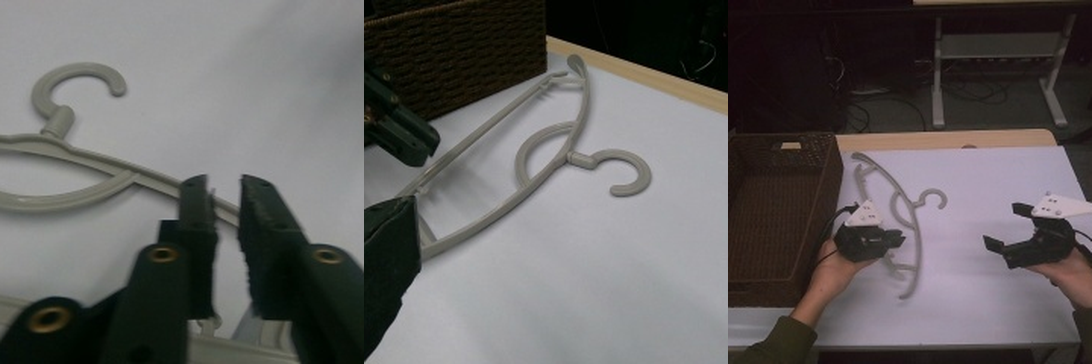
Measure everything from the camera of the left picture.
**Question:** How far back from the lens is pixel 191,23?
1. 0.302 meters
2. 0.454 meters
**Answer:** 1.

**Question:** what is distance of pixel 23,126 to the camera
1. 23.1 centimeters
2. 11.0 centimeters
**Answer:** 1.

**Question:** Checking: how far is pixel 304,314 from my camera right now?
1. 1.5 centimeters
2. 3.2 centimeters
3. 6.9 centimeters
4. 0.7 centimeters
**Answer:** 3.

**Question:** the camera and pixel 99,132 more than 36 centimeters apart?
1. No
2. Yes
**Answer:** 1.

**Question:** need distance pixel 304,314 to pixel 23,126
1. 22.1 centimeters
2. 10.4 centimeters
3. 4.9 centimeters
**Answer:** 1.

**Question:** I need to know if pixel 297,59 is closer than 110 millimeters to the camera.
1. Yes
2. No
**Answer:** 2.

